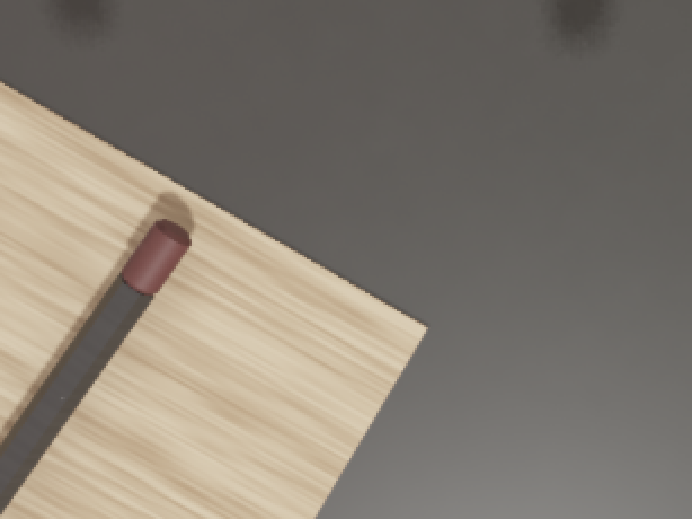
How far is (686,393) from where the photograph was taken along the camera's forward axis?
0.250 m

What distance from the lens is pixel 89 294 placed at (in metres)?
0.264

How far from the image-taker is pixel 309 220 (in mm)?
254

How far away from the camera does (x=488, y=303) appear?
252 millimetres

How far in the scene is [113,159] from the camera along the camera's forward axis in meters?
0.257

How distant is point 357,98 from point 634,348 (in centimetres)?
7.7

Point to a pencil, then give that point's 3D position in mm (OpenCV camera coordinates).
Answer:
(59, 393), at (-59, 28, 260)

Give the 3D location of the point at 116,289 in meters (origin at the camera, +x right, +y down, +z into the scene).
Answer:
(-0.046, 0.006, 0.254)

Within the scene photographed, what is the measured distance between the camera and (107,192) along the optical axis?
10.18 inches

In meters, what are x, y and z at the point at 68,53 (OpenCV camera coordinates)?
(-0.056, -0.042, 0.255)

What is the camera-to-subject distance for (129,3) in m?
0.251

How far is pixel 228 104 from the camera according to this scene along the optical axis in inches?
9.92
